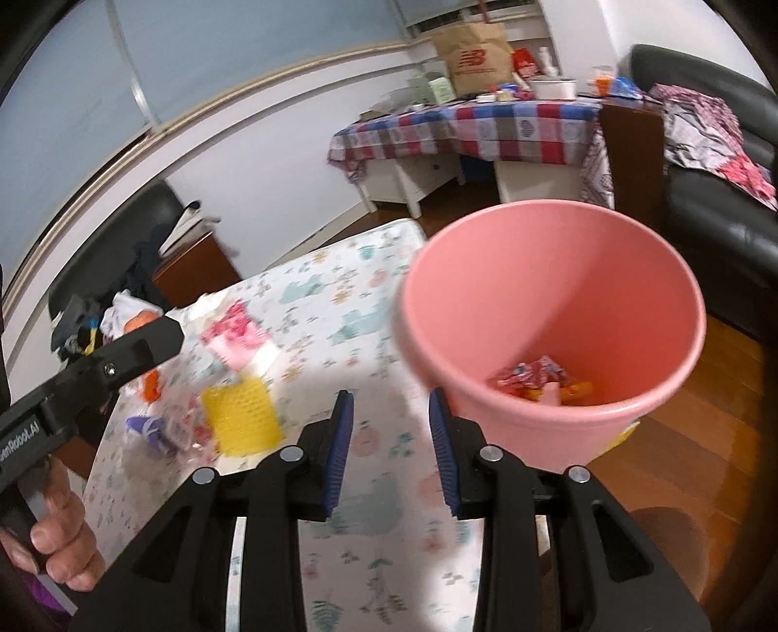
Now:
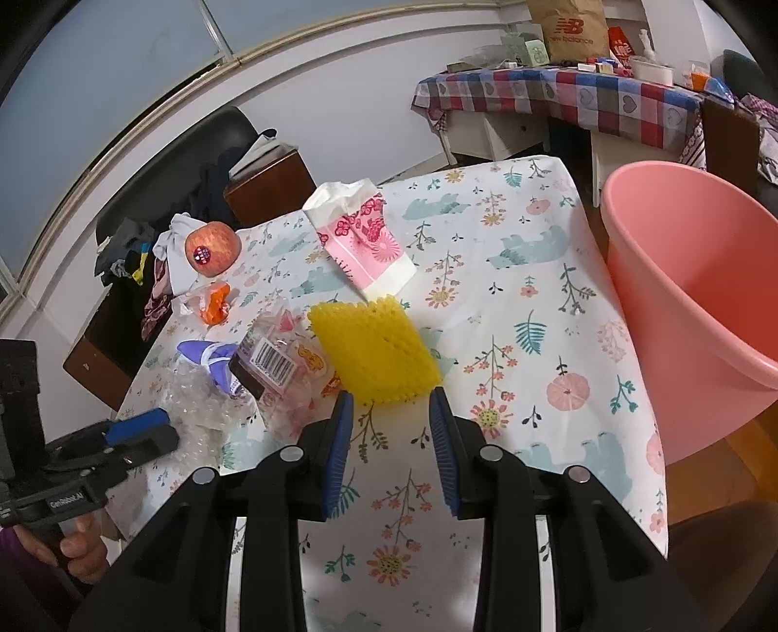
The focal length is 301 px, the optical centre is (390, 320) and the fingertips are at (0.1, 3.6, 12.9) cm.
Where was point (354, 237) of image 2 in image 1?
[226, 335]
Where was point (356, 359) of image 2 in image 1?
[232, 426]
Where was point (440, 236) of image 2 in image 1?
[301, 318]
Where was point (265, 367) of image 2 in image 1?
[175, 436]
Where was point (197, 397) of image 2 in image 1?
[141, 458]
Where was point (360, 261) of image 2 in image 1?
[233, 352]
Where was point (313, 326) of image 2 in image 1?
[204, 405]
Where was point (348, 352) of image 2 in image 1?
[227, 422]
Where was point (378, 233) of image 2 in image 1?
[245, 328]
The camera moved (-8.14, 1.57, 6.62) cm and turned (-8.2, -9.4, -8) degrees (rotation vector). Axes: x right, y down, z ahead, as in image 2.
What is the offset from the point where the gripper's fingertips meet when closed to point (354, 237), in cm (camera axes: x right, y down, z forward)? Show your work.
Same point in image 1: (226, 335)
Lens distortion: too large to triangulate
Depth by eye ≈ 19.7 cm
Right of the camera ≈ -2.4 cm
Down from the camera ≈ -5.7 cm
Offset = (right, down, depth) - fingertips = (-2.4, -5.7, 19.7) - (0.1, 3.6, 12.9) = (-2.5, -9.3, 6.8) cm
Between the fingers? no
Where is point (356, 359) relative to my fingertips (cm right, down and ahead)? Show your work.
Same point in image 1: (232, 426)
Lens distortion: too large to triangulate
Depth by eye ≈ 16.1 cm
Right of the camera = (x - centre x) × depth / focal length = (356 - 390) × 16.1 / 301 = -1.8 cm
Down from the camera = (y - centre y) × depth / focal length = (359 - 320) × 16.1 / 301 = 2.1 cm
Offset = (right, down, depth) - fingertips = (-1.8, 2.1, 16.1) - (0.1, 3.6, 12.9) = (-1.9, -1.5, 3.2) cm
Between the fingers? no
